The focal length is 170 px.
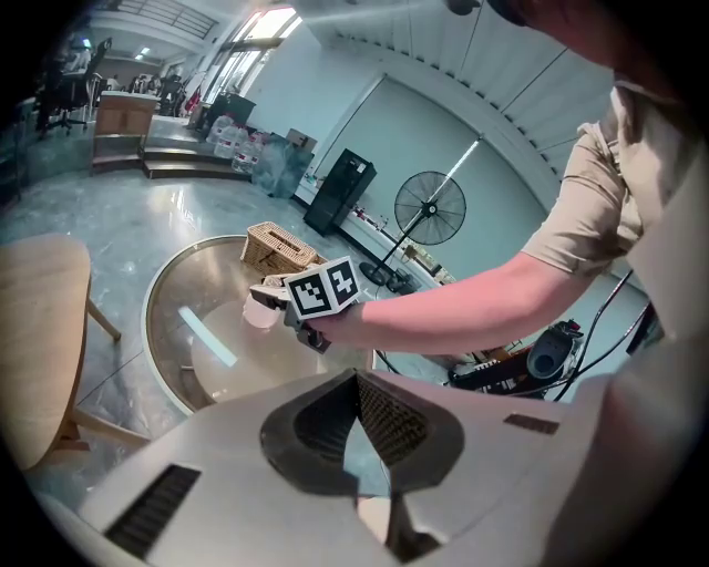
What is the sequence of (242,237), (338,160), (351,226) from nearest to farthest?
(242,237) < (338,160) < (351,226)

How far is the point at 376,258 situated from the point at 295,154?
1.940 m

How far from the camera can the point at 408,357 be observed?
142.8 centimetres

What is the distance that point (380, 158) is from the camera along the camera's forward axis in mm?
2158

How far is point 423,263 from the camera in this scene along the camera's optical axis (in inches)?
103.35

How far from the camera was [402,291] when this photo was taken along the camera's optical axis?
2318mm

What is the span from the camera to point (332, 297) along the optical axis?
210mm

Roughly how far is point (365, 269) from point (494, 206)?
2.261m

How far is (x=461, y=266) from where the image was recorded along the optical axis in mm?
2469

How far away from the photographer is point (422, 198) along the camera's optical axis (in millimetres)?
1696

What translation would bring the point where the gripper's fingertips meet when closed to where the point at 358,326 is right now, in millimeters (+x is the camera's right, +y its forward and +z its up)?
(-4, 120, -4)

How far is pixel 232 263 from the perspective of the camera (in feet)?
1.383

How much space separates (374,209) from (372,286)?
1.283 m

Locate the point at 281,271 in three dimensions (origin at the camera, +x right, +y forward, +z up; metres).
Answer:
(-0.195, 0.423, 0.035)

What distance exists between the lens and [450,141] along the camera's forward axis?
5.940 feet

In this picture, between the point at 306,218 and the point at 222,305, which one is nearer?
the point at 222,305

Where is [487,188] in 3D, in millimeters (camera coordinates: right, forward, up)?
(2004, 1929, 1458)

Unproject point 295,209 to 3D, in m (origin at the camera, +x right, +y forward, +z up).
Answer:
(-0.906, 2.319, 1.136)

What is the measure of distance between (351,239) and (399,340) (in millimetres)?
2530

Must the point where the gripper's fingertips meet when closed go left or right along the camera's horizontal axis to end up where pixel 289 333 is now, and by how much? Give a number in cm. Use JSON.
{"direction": "left", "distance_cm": 16.9}

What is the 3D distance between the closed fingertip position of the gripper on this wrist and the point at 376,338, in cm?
11.1

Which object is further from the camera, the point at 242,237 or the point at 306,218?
the point at 306,218

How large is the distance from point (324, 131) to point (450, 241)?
104.79 inches

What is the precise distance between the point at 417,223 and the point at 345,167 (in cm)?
108.5

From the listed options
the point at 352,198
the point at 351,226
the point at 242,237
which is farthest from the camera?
the point at 351,226

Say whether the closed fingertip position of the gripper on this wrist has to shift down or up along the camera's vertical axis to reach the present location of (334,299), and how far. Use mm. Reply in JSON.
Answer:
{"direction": "up", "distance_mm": 35}

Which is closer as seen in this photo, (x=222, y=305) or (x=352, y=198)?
(x=222, y=305)
